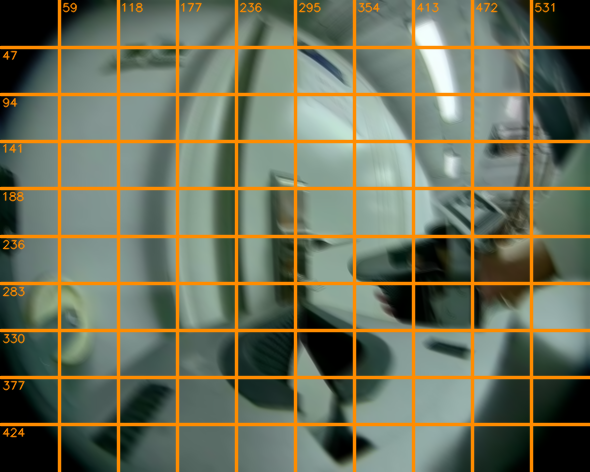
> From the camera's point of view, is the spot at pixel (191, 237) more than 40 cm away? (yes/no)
No
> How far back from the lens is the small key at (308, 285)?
26.8 cm
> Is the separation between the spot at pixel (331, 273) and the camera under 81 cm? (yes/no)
Yes
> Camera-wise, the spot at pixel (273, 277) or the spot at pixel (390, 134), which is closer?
The spot at pixel (273, 277)
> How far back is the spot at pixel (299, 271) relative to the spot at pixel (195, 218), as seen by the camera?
8.3 cm
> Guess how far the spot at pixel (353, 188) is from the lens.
39.9 cm
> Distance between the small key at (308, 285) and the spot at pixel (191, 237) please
22.2 cm
